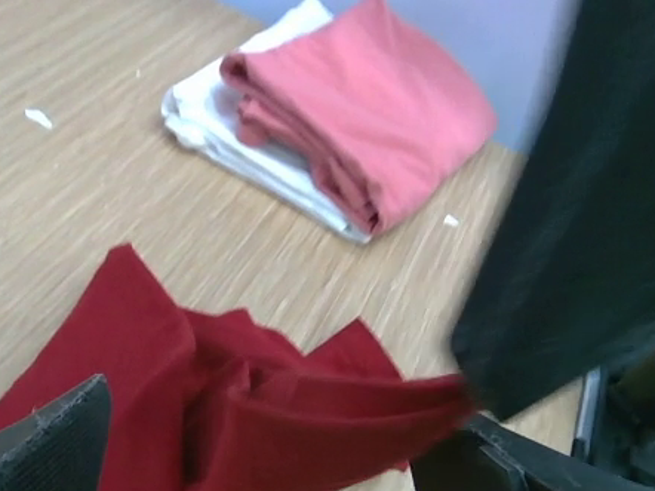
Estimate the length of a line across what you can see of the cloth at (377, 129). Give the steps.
Actual size: about 19.0 cm
Endpoints: (289, 41), (435, 187)
Size in pixels = sqrt((435 - 289)^2 + (187 - 41)^2) = 206 px
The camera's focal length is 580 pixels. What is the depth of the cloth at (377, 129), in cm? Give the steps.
Distance = focal length * actual size / size in pixels = 580 * 19.0 / 206 = 53.5 cm
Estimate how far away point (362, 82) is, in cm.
53.9
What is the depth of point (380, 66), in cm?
55.9
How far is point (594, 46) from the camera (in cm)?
6.4
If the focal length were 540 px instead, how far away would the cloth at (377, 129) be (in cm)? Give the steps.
Distance = focal length * actual size / size in pixels = 540 * 19.0 / 206 = 49.8 cm
